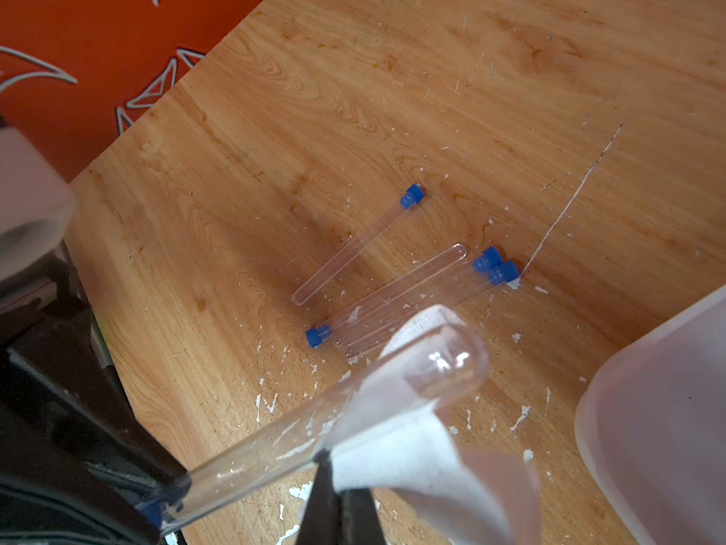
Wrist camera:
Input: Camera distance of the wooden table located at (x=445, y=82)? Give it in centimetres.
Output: About 40.8 centimetres.
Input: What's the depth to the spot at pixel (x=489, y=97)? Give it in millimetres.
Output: Estimated at 385 millimetres.
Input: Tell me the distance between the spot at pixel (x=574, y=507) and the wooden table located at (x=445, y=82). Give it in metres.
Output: Just about 0.388 metres.
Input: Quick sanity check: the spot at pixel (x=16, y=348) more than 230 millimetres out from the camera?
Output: No.
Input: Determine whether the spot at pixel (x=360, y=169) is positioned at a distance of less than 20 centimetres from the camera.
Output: No.
